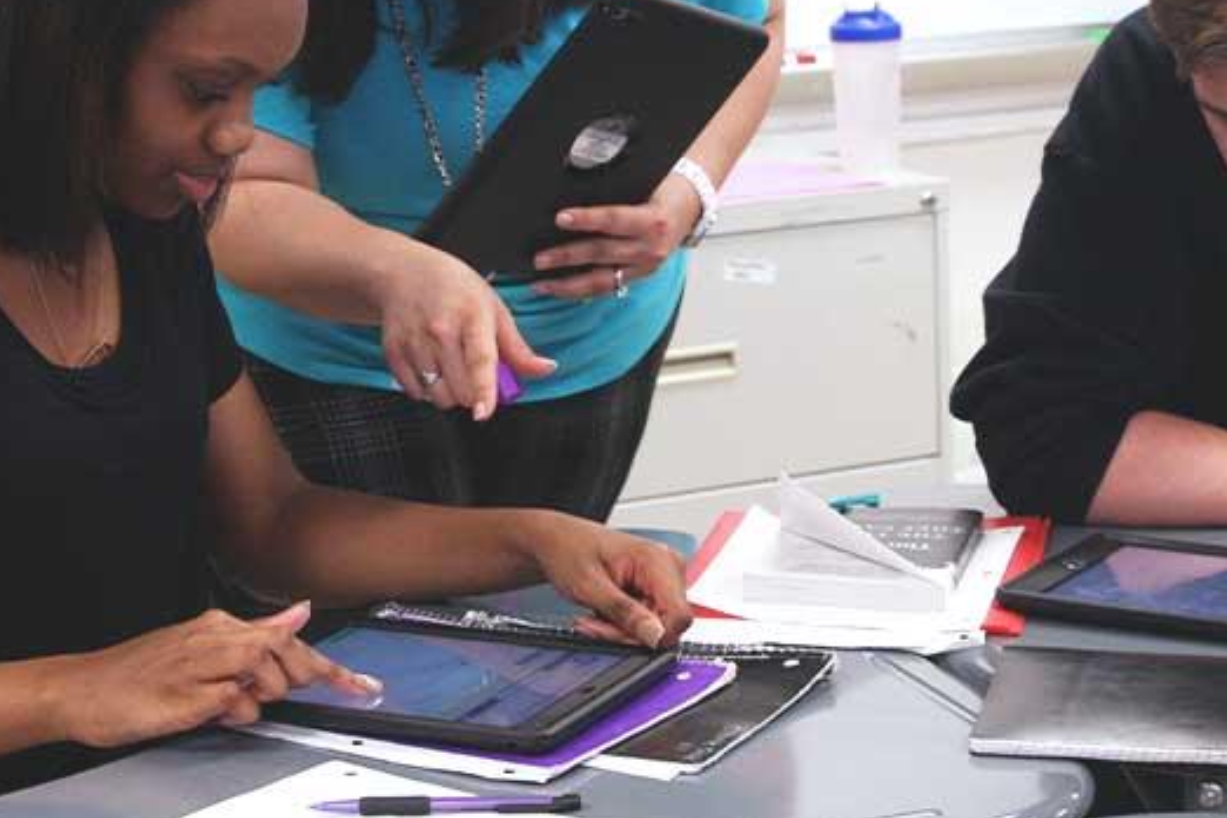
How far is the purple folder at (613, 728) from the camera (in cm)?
129.6
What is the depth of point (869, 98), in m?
3.19
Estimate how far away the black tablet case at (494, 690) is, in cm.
126.4
